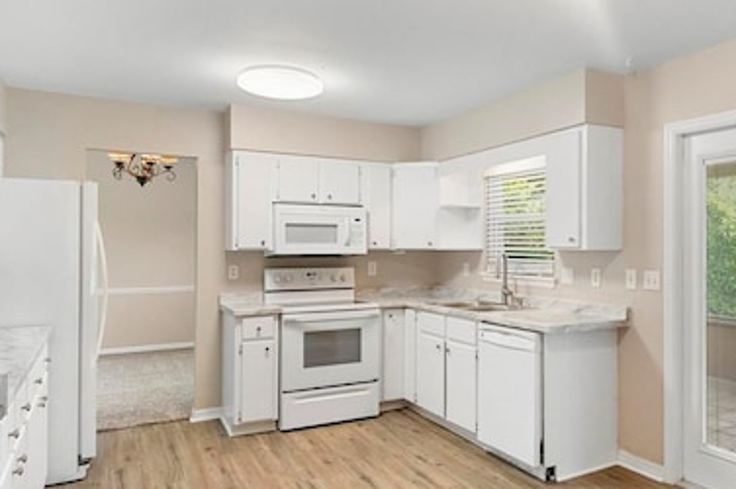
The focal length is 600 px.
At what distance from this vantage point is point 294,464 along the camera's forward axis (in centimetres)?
389

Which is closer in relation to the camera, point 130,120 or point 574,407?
point 574,407

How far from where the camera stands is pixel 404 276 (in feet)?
18.8

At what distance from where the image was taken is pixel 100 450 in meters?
4.34

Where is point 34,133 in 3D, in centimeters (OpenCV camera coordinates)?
(-234, -79, 477)

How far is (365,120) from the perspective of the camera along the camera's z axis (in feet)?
17.5

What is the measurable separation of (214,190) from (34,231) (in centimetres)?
150

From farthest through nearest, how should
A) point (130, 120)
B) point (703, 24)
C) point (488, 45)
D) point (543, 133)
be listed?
point (130, 120), point (543, 133), point (488, 45), point (703, 24)

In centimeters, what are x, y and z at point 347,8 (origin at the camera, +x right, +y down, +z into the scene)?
(-8, -110, 286)

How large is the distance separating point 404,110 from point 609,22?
7.44 feet

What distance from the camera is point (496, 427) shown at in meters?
3.75

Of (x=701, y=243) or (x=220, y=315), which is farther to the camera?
(x=220, y=315)

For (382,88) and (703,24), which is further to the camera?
(382,88)

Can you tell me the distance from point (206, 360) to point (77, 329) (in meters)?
1.32

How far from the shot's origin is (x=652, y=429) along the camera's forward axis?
3.34 meters

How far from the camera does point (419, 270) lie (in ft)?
19.0

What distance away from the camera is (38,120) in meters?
4.77

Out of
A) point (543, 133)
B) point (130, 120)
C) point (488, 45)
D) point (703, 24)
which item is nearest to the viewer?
point (703, 24)

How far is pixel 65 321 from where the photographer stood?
3837mm

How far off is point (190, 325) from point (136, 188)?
188cm

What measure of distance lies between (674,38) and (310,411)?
11.7 ft

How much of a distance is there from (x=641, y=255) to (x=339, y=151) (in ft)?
9.05

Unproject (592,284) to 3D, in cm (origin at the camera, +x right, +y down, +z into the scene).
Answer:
(150, 27, 381)
